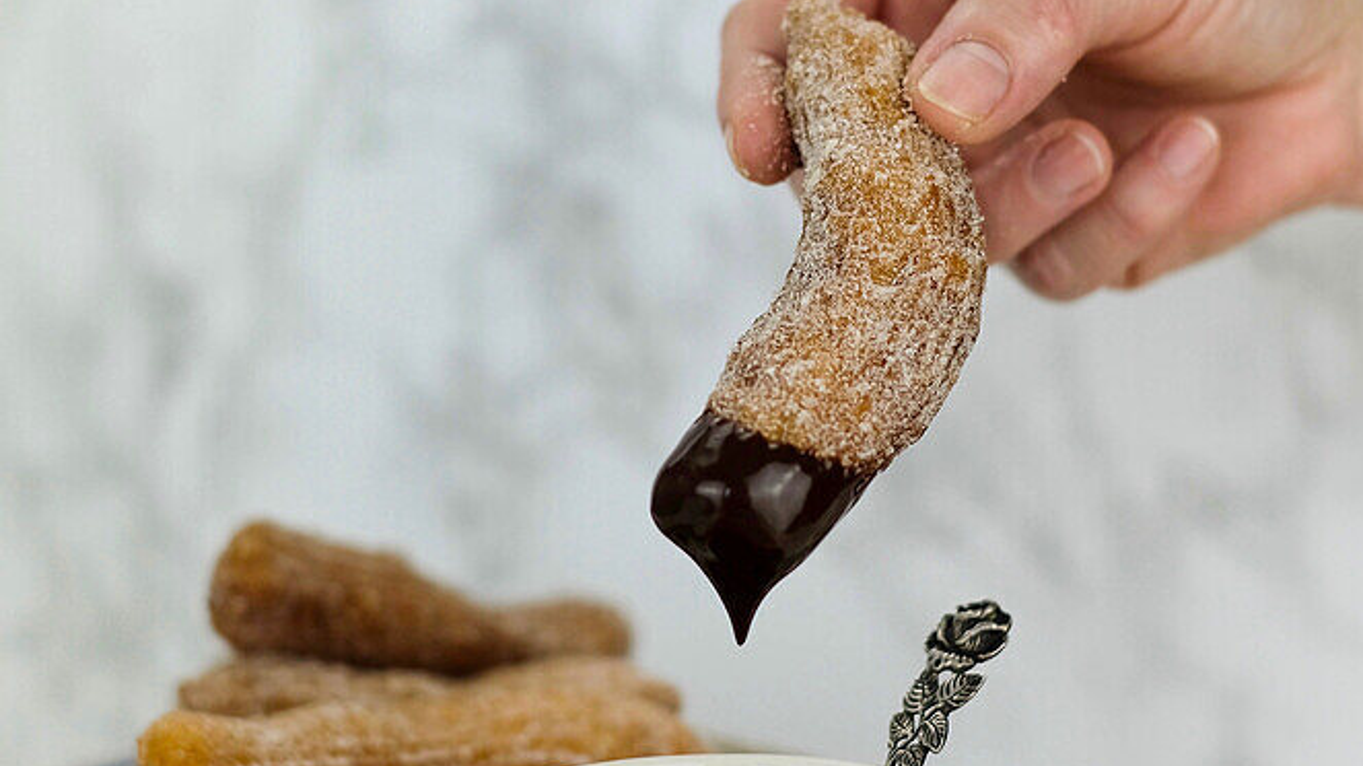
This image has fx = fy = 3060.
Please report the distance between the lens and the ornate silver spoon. 48.6 cm.
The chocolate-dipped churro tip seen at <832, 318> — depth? 50.1 cm.
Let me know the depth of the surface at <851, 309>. 50.2 cm.
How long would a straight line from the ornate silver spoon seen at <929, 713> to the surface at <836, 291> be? 7.1 cm.
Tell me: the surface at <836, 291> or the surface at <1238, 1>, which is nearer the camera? The surface at <836, 291>.
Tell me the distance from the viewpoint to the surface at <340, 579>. 64.6 cm.
